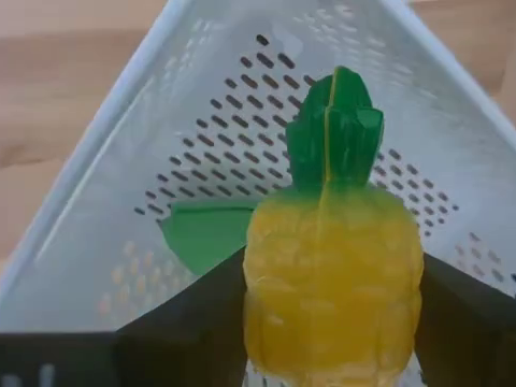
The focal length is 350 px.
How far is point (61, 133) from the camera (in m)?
0.152
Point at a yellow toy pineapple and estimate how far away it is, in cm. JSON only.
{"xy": [334, 263], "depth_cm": 7.1}
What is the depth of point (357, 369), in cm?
7.3
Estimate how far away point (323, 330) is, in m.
0.072
